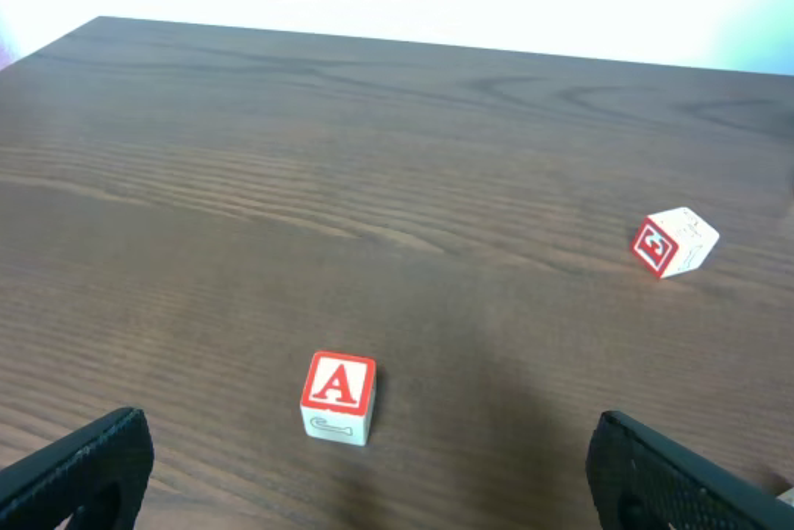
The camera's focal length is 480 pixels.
Lateral shift needed to align the end effector with the block at (x=337, y=404)? Round it.
Left: 0.01 m
Still short of the block at (x=337, y=404) after the jaws advance 0.04 m straight ahead? Return a boolean.
True
